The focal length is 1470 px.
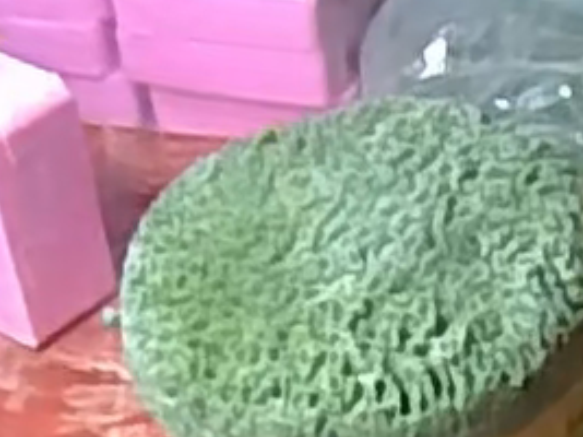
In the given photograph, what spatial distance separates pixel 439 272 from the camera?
30.4 cm

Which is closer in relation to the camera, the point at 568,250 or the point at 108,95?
the point at 568,250

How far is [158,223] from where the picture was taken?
33.5 cm

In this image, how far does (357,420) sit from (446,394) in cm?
1.8

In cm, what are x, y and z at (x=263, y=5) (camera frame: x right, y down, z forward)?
(-0.8, -6.2, 43.4)

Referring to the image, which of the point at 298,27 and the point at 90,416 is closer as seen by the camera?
the point at 90,416

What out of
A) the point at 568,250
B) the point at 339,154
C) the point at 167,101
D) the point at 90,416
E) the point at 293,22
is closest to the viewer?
the point at 568,250

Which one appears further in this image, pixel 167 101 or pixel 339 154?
pixel 167 101

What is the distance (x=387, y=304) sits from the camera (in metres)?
0.299

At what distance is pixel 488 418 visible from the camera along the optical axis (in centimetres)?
28.9

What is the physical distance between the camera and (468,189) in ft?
1.053

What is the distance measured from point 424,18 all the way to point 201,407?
0.518 feet

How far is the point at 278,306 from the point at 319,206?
3.3cm

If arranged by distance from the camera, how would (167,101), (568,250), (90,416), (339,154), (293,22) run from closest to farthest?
(568,250) → (339,154) → (90,416) → (293,22) → (167,101)

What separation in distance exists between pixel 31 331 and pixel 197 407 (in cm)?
11.0

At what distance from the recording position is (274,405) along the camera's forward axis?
0.289m

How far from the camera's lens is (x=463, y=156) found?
332mm

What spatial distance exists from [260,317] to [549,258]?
61 mm

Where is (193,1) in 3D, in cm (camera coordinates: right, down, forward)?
(-2.9, -6.4, 44.4)

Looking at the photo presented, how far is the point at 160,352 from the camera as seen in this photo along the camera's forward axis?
306 millimetres

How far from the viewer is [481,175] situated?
0.325 m

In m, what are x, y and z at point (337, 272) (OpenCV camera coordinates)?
(0.010, 0.011, 0.309)

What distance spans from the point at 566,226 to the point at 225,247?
74 mm
